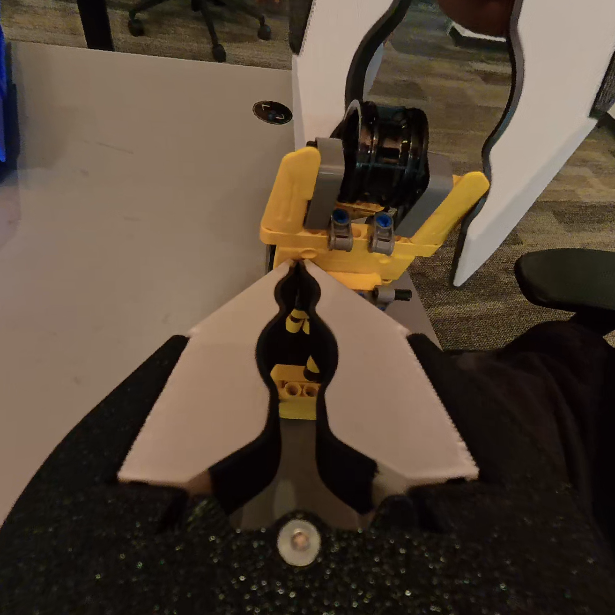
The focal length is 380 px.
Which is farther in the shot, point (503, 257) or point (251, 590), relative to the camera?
point (503, 257)

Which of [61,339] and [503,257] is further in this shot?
[503,257]

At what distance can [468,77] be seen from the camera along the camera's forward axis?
2.26 meters

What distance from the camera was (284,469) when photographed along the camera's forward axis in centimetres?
17.4

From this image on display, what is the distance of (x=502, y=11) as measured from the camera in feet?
0.47

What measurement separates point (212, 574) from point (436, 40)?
3.14 meters

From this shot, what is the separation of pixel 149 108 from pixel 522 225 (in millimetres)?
1656

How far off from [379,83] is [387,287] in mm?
2204

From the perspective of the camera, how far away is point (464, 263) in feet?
0.46

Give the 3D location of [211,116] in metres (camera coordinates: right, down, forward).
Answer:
(-0.079, -0.157, 0.306)

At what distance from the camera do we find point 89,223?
223mm

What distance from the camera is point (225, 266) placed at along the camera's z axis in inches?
8.99

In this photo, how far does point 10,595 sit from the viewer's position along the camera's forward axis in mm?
50

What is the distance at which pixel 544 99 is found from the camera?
105mm

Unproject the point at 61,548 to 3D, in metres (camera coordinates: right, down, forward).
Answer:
(-0.036, 0.035, 0.055)

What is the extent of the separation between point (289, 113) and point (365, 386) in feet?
1.03

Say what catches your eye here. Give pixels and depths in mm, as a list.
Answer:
- white table (95, 241): 217 mm
- black wheel hub (384, 156): 112 mm
- black armrest (601, 280): 438 mm

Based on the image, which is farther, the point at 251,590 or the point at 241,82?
the point at 241,82
